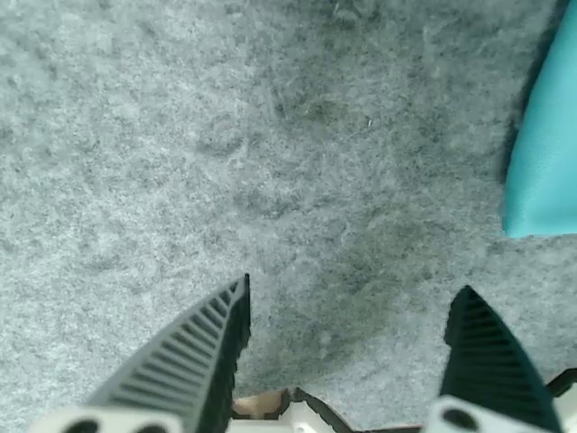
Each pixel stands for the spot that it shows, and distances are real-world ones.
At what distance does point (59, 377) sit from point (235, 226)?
136 mm

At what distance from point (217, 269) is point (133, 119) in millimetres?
72

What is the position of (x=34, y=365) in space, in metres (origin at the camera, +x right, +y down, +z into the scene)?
(-0.127, 0.079, 0.214)

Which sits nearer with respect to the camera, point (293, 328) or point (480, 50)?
point (480, 50)

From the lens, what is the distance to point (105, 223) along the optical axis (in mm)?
172

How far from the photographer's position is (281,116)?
14.5 centimetres

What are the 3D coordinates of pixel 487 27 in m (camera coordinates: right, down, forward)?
(0.063, -0.057, 0.125)

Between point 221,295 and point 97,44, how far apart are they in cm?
9.0

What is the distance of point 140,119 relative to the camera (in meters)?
0.148

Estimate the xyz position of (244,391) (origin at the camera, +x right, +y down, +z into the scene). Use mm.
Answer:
(-19, 96, 225)

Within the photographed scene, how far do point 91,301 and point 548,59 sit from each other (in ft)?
0.673

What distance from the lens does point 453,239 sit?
0.178 m

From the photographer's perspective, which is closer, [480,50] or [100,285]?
[480,50]

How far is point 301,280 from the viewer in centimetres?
18.3

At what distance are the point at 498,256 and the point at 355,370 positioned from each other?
0.090 meters

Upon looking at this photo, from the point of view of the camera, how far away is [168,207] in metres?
0.167

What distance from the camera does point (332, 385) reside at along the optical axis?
21.9 cm

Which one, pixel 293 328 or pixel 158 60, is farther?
pixel 293 328

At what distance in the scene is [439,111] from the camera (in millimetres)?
142

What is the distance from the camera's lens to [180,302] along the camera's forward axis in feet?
0.626

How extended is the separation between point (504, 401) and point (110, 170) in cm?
14.6
